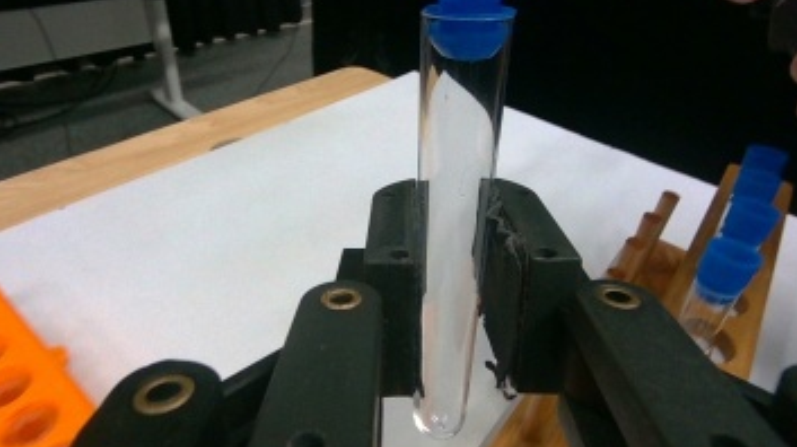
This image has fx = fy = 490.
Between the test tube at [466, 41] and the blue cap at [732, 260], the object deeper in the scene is the blue cap.
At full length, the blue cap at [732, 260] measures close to one inch.
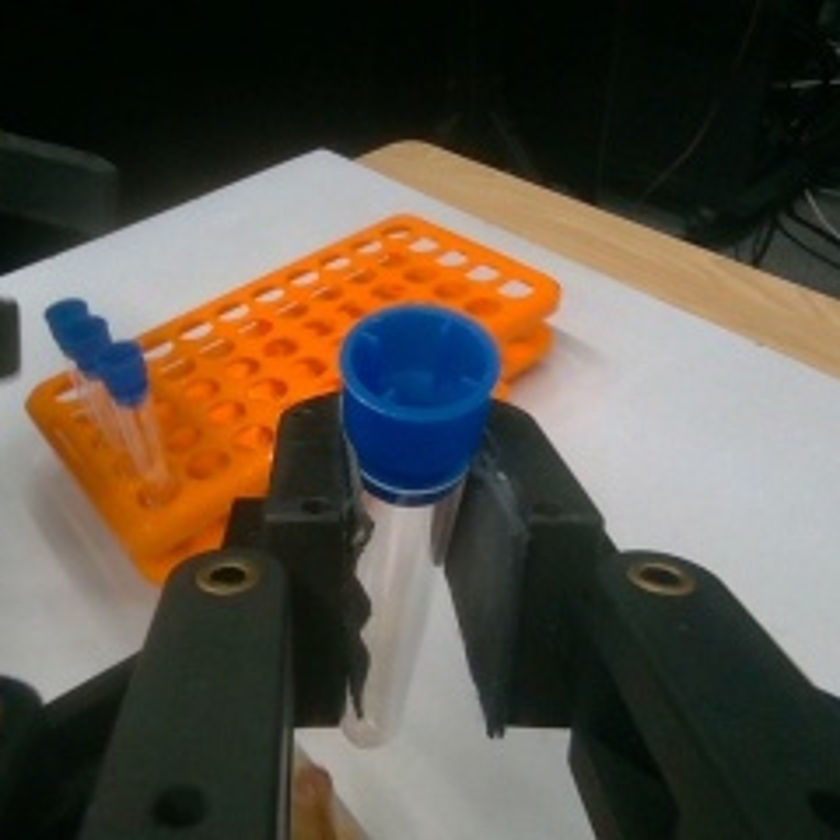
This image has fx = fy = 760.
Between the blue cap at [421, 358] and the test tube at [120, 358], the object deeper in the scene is the test tube.
